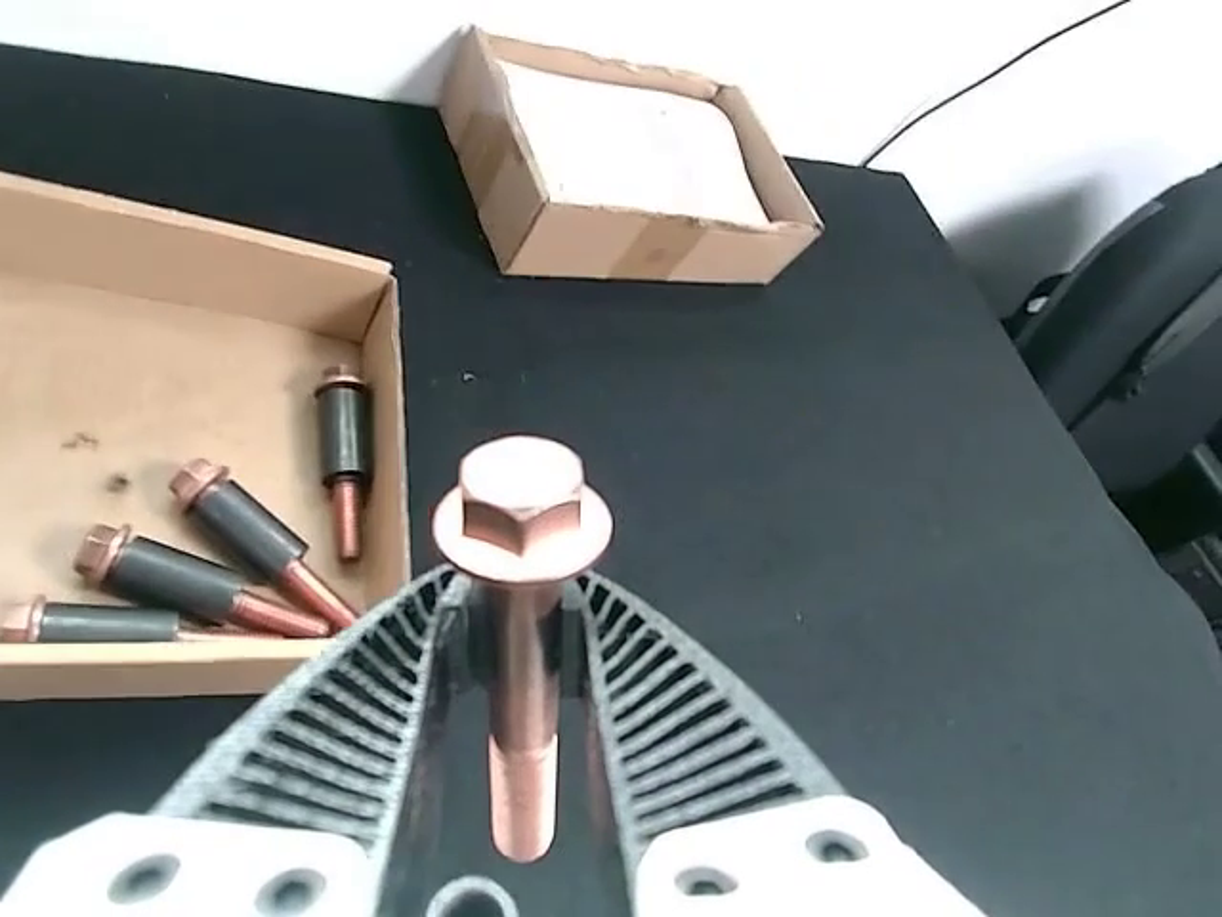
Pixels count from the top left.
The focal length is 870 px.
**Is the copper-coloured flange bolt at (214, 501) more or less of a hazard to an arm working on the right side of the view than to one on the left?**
Less

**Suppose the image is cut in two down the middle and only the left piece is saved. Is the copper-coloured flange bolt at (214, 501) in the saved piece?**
Yes

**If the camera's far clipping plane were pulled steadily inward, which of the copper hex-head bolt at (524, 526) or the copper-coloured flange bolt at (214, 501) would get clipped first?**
The copper-coloured flange bolt

